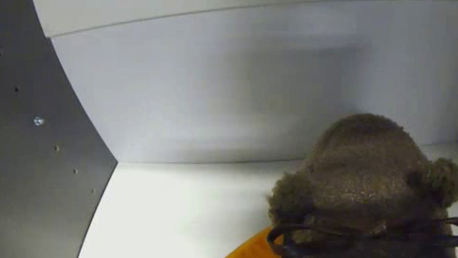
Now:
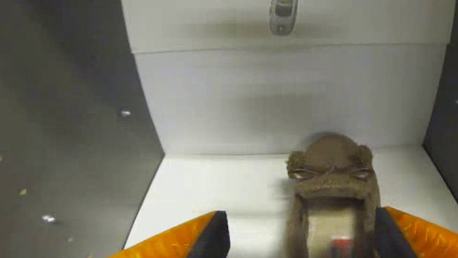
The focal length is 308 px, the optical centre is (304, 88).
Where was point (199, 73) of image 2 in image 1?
[136, 55]
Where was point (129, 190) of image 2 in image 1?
[68, 219]
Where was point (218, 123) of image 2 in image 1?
[175, 122]
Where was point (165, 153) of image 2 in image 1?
[117, 162]
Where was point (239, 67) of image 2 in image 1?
[189, 42]
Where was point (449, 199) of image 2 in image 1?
out of view
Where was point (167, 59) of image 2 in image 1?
[94, 39]
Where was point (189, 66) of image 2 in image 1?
[121, 46]
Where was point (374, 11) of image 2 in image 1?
out of view
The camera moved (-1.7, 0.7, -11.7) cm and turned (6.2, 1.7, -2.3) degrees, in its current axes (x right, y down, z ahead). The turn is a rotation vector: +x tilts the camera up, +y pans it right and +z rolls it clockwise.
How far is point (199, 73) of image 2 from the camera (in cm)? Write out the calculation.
Same point in image 1: (136, 55)
Lens distortion: too large to triangulate
Depth ≈ 32.1 cm
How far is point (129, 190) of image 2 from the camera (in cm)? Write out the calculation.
Same point in image 1: (68, 219)
Lens distortion: too large to triangulate
Depth ≈ 26.9 cm
